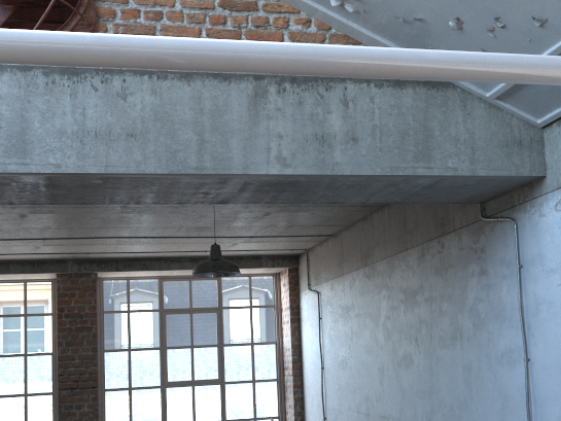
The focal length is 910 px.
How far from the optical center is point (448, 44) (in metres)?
5.89

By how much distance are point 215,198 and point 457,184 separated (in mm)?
1758

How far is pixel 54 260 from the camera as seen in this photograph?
44.9ft

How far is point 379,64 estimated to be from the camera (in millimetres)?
2754

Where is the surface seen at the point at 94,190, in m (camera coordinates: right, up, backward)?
(-1.24, 0.13, -6.29)

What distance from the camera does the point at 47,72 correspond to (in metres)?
5.79

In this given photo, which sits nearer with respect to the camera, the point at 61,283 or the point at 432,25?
the point at 432,25

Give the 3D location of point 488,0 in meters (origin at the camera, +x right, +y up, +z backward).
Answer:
(1.20, 1.21, -5.21)

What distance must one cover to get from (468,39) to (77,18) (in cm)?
247

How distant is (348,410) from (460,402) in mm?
3817

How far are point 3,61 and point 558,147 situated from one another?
14.7 feet

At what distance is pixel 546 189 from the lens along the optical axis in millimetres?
6346

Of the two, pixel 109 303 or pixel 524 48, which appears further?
pixel 109 303

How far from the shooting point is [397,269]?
959 centimetres

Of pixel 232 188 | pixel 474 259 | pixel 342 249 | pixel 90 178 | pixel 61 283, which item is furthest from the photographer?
pixel 61 283

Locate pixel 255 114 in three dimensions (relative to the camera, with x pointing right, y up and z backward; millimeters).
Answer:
(-156, 620, -5997)

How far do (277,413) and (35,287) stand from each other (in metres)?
4.25

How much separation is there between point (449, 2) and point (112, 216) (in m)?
5.67

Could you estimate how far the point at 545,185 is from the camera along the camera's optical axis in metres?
6.36

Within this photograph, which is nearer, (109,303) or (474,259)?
(474,259)

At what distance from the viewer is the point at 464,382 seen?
25.6 ft

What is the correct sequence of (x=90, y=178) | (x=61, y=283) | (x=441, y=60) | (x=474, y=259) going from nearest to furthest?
(x=441, y=60) → (x=90, y=178) → (x=474, y=259) → (x=61, y=283)

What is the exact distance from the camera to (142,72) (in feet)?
19.4
